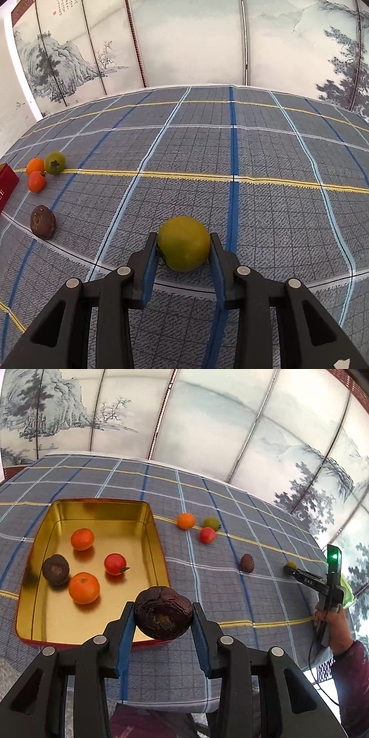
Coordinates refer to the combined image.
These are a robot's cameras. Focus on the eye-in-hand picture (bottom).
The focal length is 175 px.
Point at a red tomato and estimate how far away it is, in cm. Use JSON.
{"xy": [115, 563], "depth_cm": 23.5}
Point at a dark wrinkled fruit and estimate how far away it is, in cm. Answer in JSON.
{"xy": [163, 615], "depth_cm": 9.9}
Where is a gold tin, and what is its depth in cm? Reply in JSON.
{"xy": [151, 523], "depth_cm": 28.6}
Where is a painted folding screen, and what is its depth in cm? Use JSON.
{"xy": [189, 426], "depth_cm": 72.8}
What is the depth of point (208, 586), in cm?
28.2
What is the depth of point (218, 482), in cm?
63.4
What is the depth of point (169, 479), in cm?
52.0
